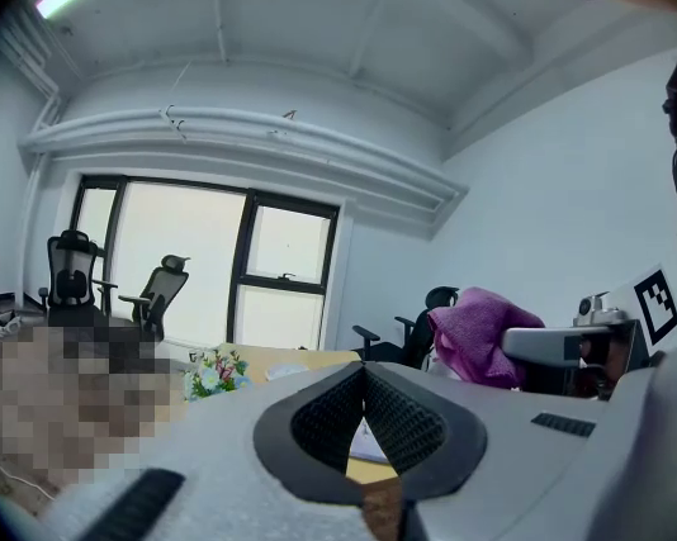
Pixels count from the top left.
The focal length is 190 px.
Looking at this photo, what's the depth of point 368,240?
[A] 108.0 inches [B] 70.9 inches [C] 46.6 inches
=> B
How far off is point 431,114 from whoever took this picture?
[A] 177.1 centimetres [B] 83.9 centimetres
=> A
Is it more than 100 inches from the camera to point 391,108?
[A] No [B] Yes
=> A
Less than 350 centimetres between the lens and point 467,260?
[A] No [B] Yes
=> B
